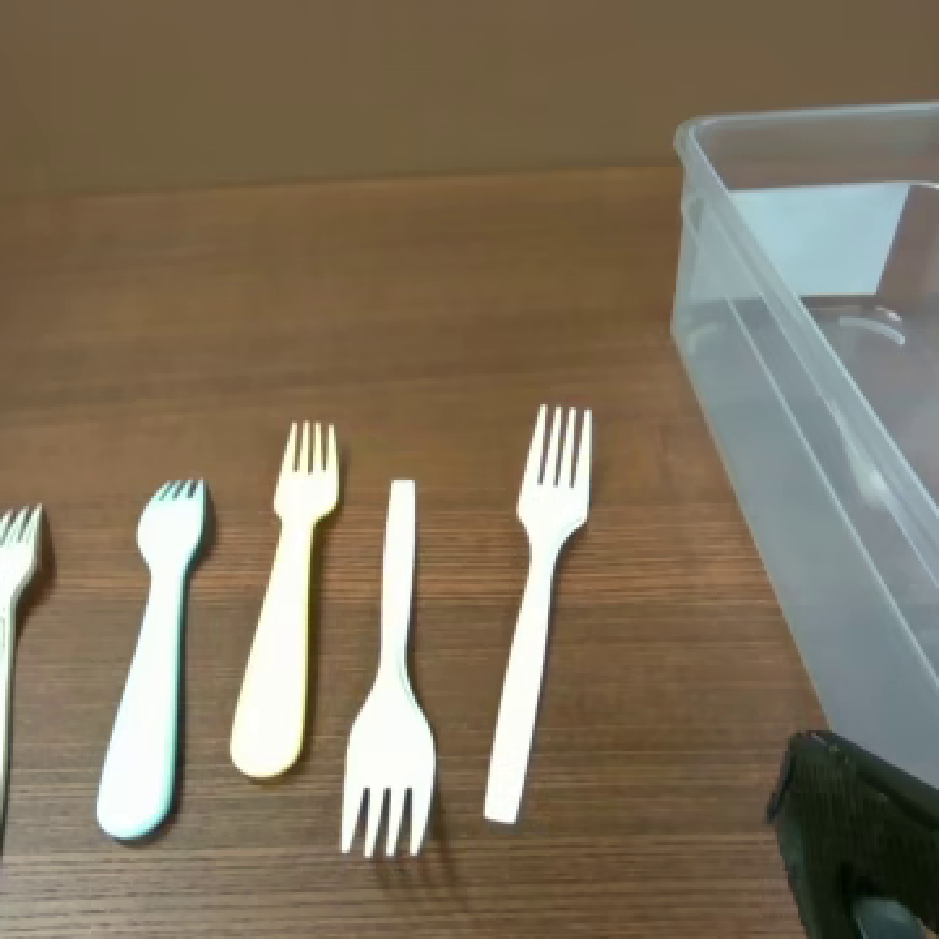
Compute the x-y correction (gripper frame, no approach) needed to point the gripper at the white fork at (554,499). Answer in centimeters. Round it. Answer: Right: 7 centimeters; down: 9 centimeters.
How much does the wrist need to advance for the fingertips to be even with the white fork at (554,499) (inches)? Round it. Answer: 9 inches.
